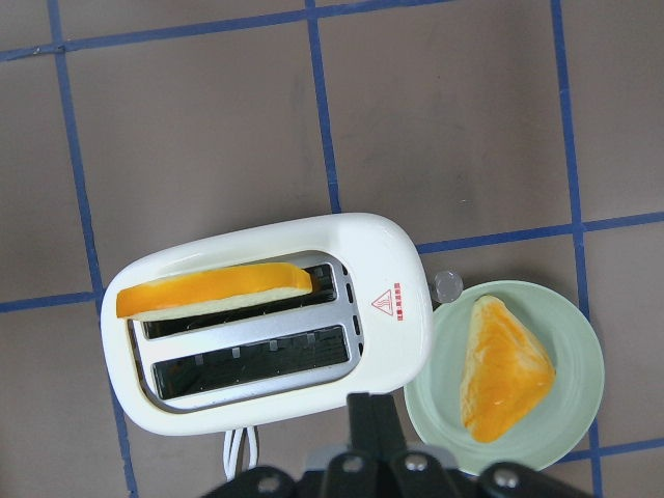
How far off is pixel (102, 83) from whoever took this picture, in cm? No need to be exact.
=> It's roughly 46 cm from the lens.
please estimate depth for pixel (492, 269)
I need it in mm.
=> Looks like 490 mm.
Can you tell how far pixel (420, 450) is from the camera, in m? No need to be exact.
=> Maybe 0.12 m.
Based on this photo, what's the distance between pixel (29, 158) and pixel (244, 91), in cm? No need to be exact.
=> That's roughly 22 cm.
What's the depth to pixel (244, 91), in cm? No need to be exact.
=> Maybe 47 cm.
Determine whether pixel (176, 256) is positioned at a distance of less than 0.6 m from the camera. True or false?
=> True.
